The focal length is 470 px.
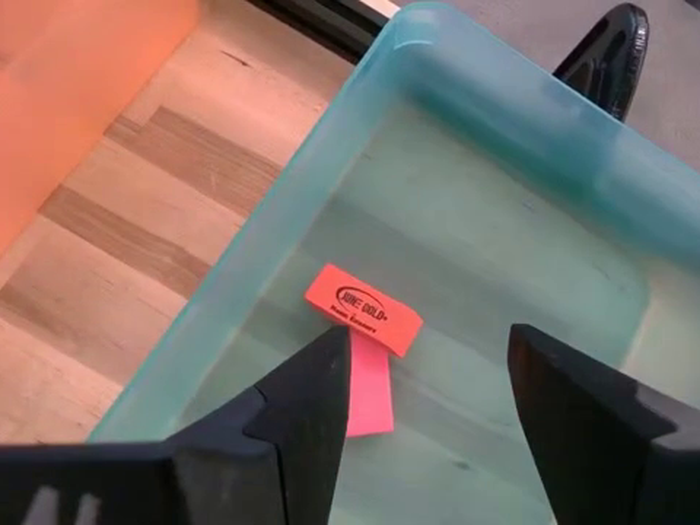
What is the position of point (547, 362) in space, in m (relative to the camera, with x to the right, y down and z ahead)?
(0.035, 0.018, 0.082)

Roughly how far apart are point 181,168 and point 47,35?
0.241ft

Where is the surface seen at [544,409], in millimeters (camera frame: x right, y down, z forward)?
(36, 27, 84)

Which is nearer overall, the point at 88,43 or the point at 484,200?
the point at 88,43

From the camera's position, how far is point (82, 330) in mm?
209

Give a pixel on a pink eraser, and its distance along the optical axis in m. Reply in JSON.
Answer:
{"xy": [371, 397], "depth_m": 0.204}

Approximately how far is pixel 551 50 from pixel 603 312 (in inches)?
49.54

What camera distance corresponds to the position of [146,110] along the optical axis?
228mm

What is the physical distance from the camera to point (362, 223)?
227mm

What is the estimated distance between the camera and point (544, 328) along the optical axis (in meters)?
0.23

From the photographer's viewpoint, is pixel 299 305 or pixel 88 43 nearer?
pixel 88 43

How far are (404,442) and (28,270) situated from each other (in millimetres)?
179

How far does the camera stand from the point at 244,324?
0.704ft

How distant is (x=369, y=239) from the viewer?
0.23 m

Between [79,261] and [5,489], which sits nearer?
[5,489]

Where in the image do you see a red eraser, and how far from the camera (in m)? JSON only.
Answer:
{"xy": [363, 309], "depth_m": 0.206}

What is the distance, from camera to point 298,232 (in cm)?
22.3

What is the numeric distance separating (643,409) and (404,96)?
19.6cm

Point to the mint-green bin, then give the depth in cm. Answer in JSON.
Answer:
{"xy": [543, 277], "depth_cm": 22.9}

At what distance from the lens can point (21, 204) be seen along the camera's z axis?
0.669ft
